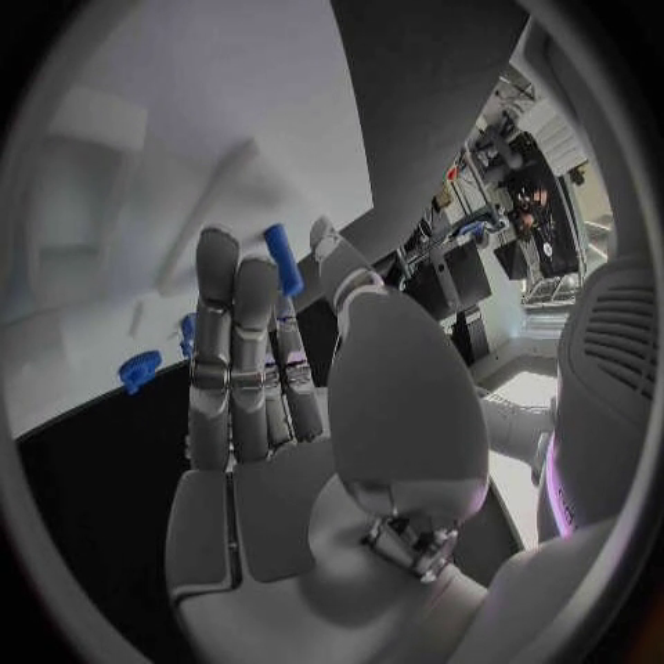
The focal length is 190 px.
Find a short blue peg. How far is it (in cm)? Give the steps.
Pixel: (282, 257)
Endpoints: (272, 226), (295, 295)
Size in pixels = sqrt((295 - 272)**2 + (295 - 226)**2) = 73 px
True size ~ 4.6 cm
Depth = focal length * true size / size in pixels = 190 * 4.6 / 73 = 12.0 cm
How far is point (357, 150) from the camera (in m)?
0.10
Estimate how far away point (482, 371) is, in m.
2.31
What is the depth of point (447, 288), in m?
0.92
